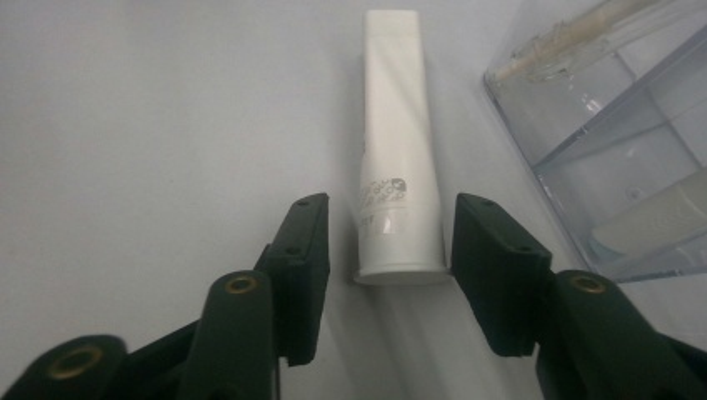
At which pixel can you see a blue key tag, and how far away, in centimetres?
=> can't see any blue key tag
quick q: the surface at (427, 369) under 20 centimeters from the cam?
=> yes
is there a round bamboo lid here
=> no
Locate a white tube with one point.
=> (399, 182)
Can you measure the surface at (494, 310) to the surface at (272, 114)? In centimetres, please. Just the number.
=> 9.8
